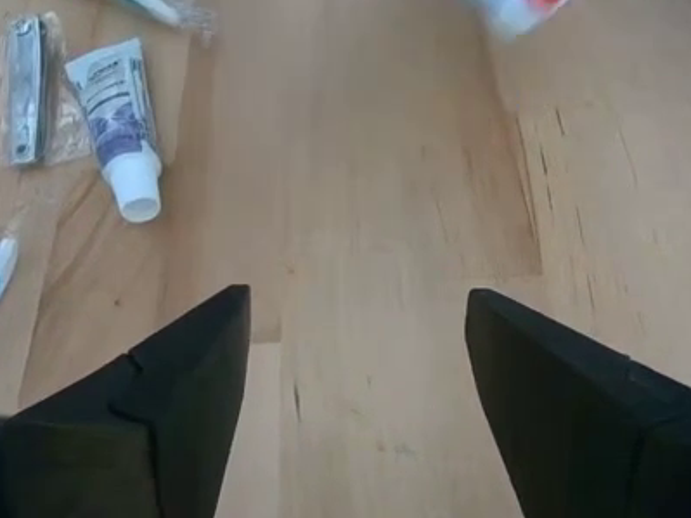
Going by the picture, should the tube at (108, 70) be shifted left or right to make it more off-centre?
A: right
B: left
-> B
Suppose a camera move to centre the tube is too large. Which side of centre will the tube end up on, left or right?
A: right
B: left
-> A
